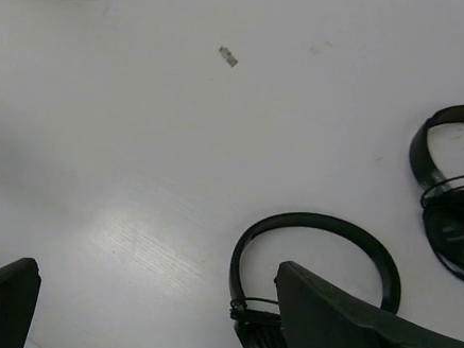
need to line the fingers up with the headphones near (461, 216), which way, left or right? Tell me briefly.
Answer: The headphones near (461, 216) is positioned to the gripper's right.
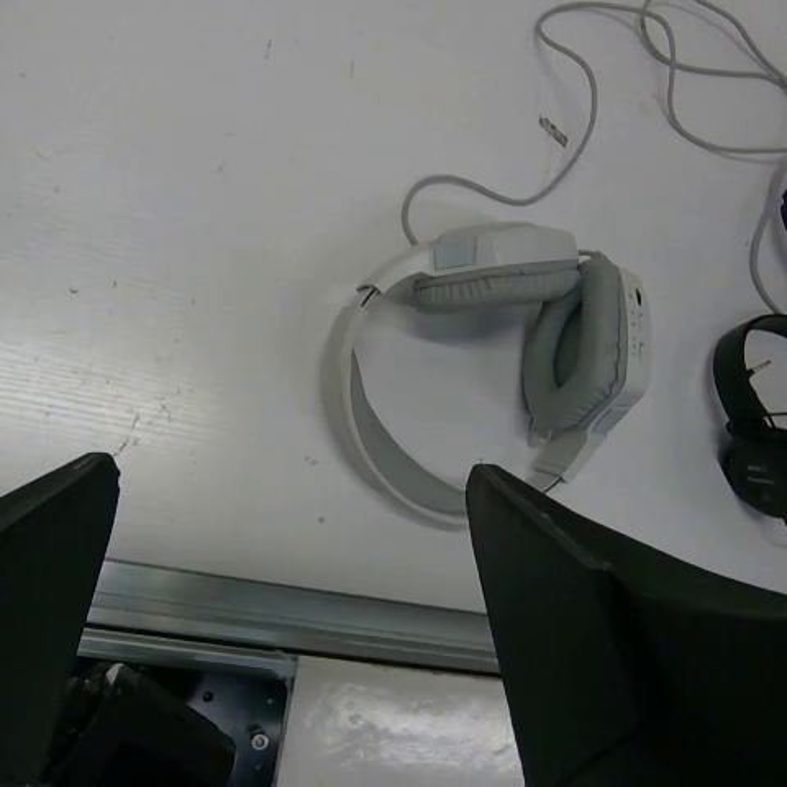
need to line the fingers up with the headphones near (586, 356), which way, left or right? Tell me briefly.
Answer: The headphones near (586, 356) is positioned to the gripper's right.
